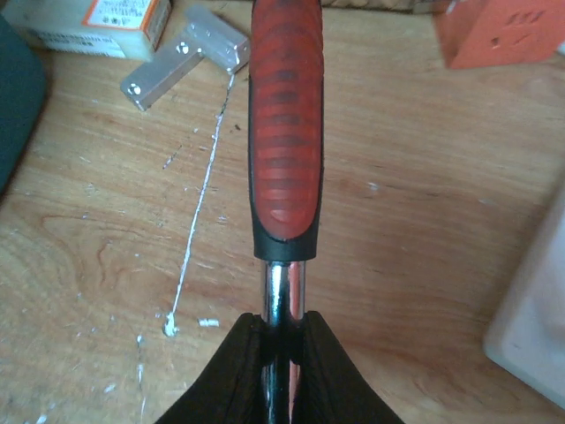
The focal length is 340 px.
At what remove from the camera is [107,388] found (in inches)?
6.28

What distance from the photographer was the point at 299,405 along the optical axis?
0.246 feet

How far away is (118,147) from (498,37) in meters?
0.221

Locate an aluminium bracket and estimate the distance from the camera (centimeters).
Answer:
(181,57), 21.1 centimeters

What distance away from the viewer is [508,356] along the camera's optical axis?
145mm

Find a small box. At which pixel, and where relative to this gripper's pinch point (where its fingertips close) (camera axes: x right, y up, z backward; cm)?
(88,22), offset (-12.0, 15.0, -11.6)

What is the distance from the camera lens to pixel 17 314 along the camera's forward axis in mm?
173

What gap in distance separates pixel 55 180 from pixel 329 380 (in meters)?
0.200

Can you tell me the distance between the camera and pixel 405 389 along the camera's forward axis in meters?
0.154

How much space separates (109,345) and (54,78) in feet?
0.567

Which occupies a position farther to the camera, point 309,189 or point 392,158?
point 392,158

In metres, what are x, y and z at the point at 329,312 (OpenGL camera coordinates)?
(0.024, -0.049, -0.166)

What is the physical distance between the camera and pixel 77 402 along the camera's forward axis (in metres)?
0.158

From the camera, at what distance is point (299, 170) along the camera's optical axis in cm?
7.0

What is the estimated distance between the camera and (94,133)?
20.5 cm

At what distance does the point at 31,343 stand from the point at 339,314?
15.3 cm

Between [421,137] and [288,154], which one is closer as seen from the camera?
[288,154]

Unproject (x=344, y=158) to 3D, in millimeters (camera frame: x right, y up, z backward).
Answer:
(36, 29, -192)

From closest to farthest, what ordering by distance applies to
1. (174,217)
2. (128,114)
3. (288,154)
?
(288,154), (174,217), (128,114)
